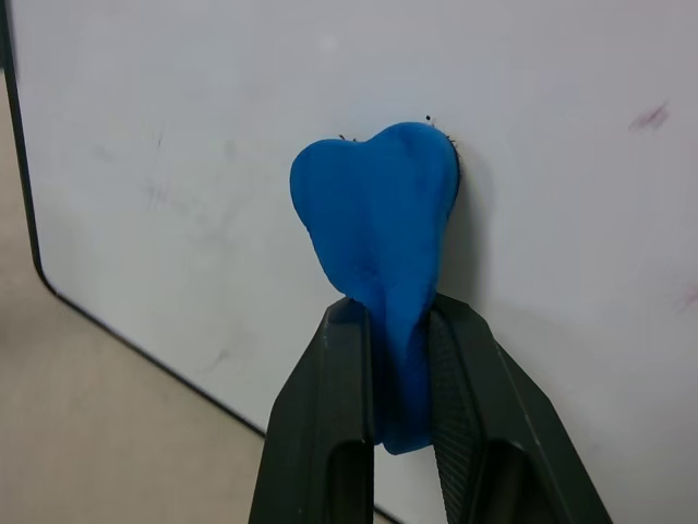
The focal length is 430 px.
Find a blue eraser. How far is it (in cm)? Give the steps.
Pixel: (374, 199)
Endpoints: (366, 140), (429, 429)
Size in the image = √((429 - 366)² + (429 - 140)²) = 296 px
Actual size ≈ 6.1 cm
Depth = focal length · actual size / size in the image = 430 · 6.1 / 296 = 8.9 cm
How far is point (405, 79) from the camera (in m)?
0.091
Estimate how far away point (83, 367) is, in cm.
18.2
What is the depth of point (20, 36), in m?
0.132
